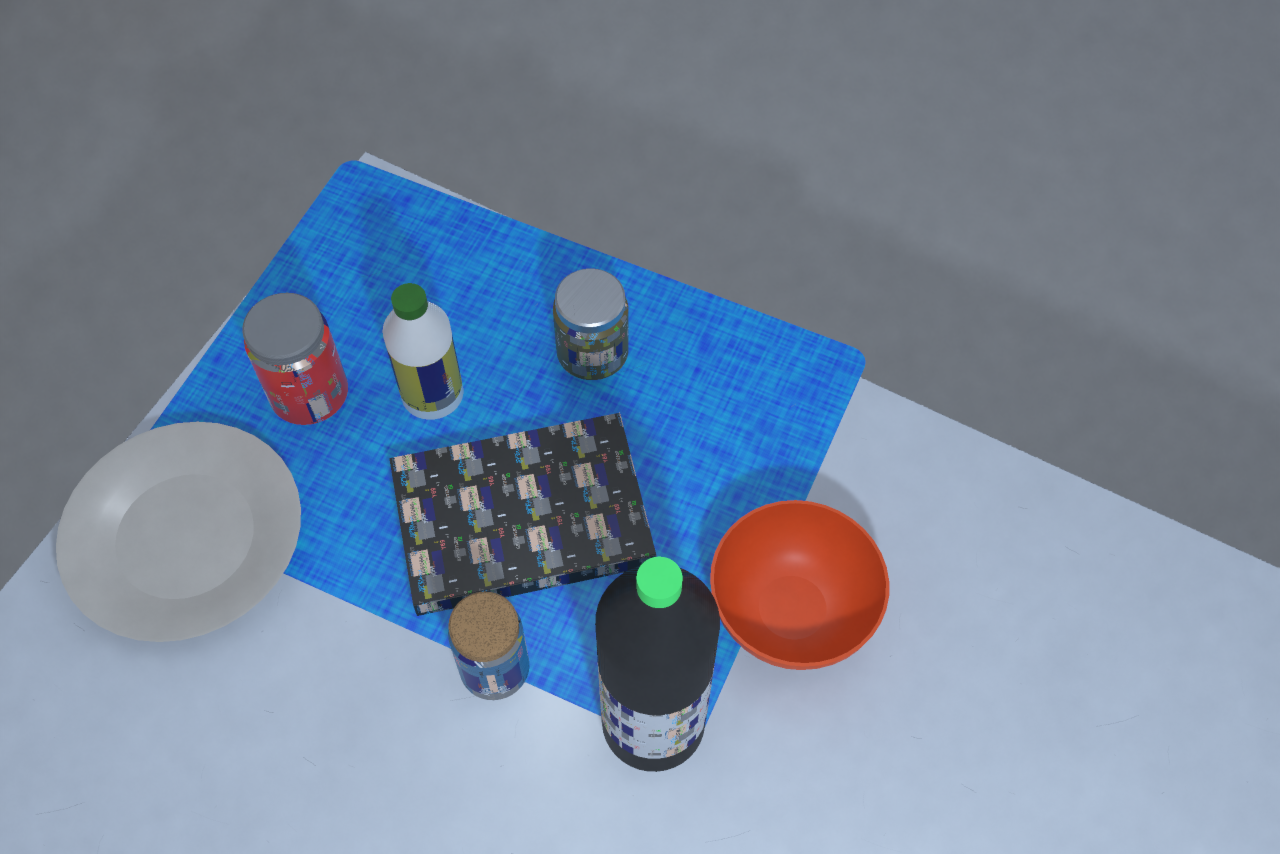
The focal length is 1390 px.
Straight-line distance, the jar @ (591,324) to the spot at pixel (577,293)? Answer in a sentence. Answer: Between the jar @ (591,324) and the spot at pixel (577,293), the distance is 0.04 m.
Can you tell if the jar @ (591,324) is more than 0.9 m away from the camera? (Y/N) Answer: Y
Would the plate @ (178,531) be farther from the viewpoint than the spot at pixel (39,526)? (Y/N) Answer: N
Checking: how far is the spot at pixel (426,539) from my camera right now? Answer in a sentence. Answer: In this image, the depth of the spot at pixel (426,539) is roughly 1.24 m.
camera to the spot at pixel (154,549) distance pls
Answer in a sentence. Answer: The spot at pixel (154,549) is at a depth of 1.25 m.
Estimate the camera's range to the bottle @ (422,354). Answer in a sentence. Answer: The photo places the bottle @ (422,354) at a depth of 1.22 m.
please estimate depth for the spot at pixel (126,284)
Answer in a sentence. Answer: In camera coordinates, the spot at pixel (126,284) has a depth of 2.15 m.
Please report the distance between the lens and the spot at pixel (1038,165). Answer in a sentence. Answer: The estimated depth of the spot at pixel (1038,165) from the camera is 2.28 m.
